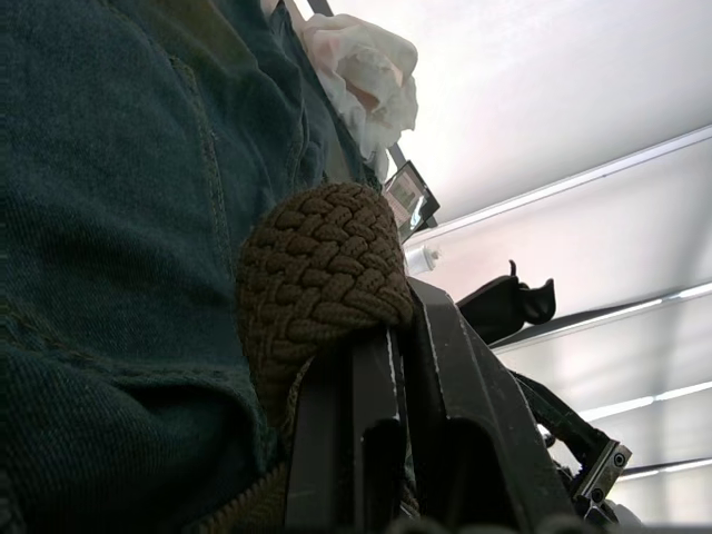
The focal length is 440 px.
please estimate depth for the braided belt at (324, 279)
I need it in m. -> about 0.074 meters
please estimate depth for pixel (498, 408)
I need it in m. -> about 0.062 meters
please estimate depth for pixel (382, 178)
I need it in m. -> about 0.620 meters
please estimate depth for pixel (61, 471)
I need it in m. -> about 0.092 meters
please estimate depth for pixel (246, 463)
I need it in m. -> about 0.145 meters
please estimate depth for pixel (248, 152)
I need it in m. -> about 0.264 meters
